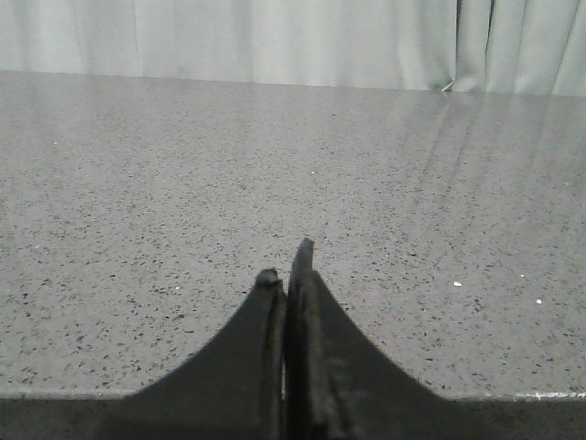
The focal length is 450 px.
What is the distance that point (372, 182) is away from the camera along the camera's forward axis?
1.301 feet

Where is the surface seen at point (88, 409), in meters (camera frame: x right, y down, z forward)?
(-0.083, 0.085, 0.183)

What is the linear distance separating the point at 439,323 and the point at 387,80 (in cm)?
61.1

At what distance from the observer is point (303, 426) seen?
7.2 cm

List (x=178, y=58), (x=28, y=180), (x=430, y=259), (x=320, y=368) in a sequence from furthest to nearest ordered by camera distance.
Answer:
1. (x=178, y=58)
2. (x=28, y=180)
3. (x=430, y=259)
4. (x=320, y=368)

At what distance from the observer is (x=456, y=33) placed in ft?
2.411

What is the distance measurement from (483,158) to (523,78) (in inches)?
15.87

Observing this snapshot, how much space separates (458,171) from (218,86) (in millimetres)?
429

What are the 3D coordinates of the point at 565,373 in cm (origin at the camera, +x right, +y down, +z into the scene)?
(12.4, 7.9, 20.6)

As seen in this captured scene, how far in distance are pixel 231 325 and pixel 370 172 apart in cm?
34.6

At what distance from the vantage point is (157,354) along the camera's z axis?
0.669 feet

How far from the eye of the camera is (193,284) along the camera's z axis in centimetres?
25.1

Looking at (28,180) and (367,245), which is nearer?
(367,245)

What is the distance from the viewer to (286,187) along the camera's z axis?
0.377 meters

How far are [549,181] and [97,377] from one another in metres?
0.402

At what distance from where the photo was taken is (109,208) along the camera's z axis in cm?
32.8

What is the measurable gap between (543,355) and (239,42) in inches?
25.55

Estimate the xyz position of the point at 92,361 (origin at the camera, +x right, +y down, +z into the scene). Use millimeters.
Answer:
(-88, 71, 198)

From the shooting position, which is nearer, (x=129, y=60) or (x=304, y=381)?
(x=304, y=381)

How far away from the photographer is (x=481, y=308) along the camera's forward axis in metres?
0.246

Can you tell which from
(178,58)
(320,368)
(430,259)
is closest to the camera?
(320,368)

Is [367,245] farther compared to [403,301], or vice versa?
[367,245]

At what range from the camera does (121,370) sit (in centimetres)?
19.4
